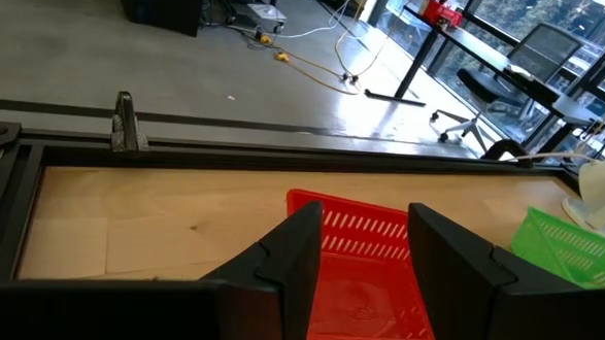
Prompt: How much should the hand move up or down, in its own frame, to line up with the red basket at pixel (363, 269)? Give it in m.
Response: down by 0.140 metres

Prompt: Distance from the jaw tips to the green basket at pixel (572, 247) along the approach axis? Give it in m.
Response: 0.265 metres

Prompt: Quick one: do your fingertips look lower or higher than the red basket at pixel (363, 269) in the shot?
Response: higher

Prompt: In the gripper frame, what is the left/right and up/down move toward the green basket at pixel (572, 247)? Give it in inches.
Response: right by 11.7 inches and down by 7.8 inches

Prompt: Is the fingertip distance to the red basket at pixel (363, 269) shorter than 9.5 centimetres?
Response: nope

